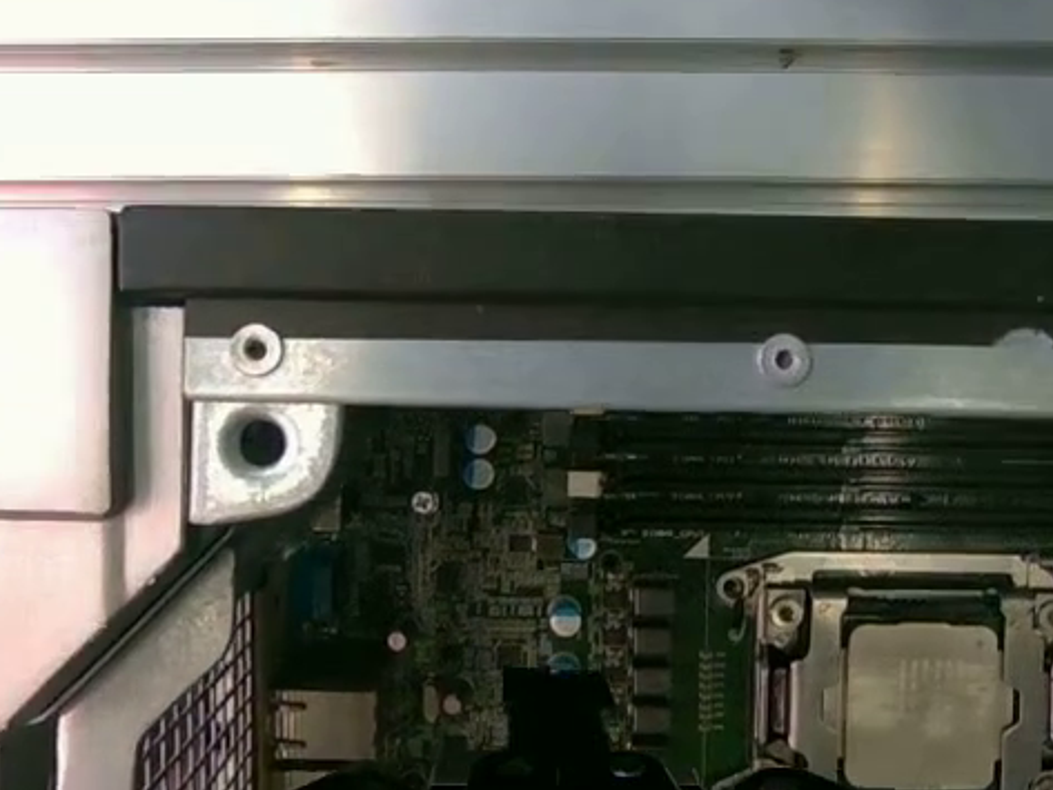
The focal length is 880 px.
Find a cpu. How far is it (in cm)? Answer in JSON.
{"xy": [927, 699], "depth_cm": 22.7}
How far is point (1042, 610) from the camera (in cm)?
22.8
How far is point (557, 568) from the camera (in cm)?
23.6
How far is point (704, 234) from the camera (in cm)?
8.3
